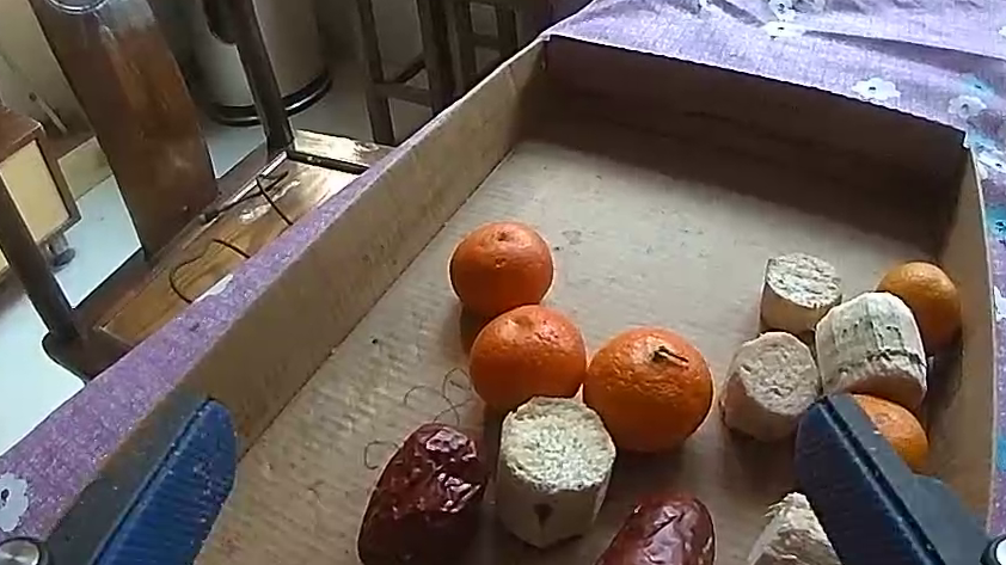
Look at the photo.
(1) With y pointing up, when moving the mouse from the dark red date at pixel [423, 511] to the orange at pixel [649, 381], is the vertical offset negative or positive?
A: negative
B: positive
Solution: B
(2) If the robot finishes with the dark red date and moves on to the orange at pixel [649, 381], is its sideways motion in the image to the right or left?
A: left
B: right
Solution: B
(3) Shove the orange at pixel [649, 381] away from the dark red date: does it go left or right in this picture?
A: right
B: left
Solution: A
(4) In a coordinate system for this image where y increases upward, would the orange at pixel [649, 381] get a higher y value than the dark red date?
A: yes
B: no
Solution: A
